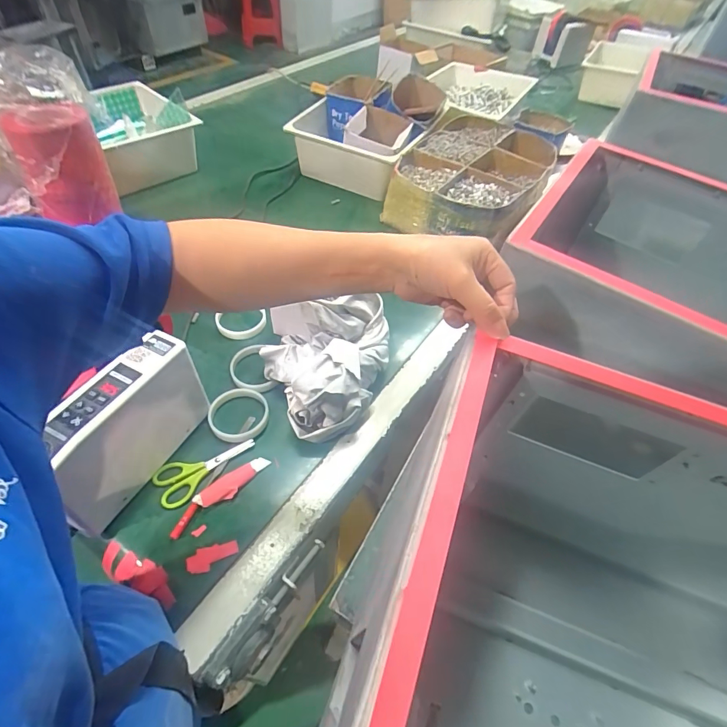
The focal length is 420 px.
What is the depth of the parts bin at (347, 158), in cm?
101.2
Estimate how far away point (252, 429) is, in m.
0.596
